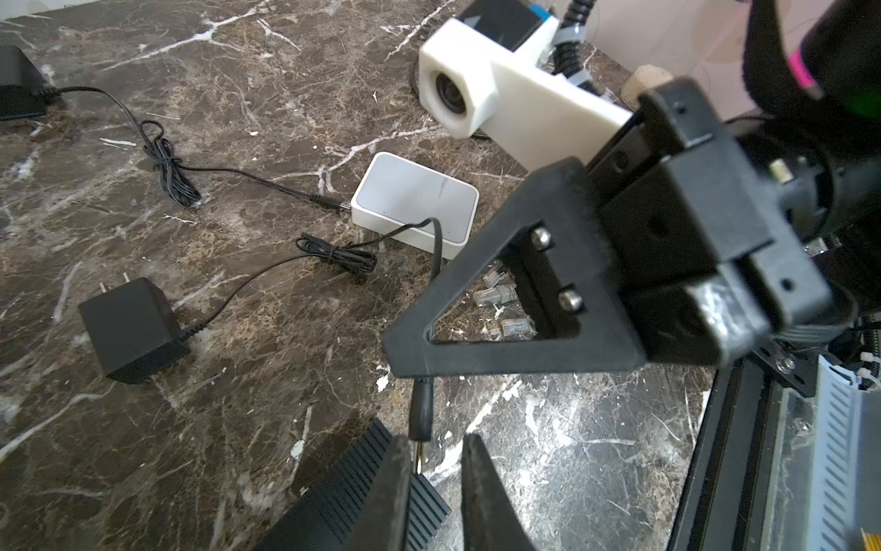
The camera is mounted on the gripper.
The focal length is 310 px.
Down or up: in the picture, where is the switch @ x=343, y=495 compared with the adapter @ x=131, y=329?
Answer:
down
Is the white box @ x=414, y=199 close enough for the gripper's fingertips, given they can travel 10 cm at most?
Answer:
no
If the white box @ x=414, y=199 stays put, which way does the adapter @ x=131, y=329 go to reach it, right or left?
Answer:
right
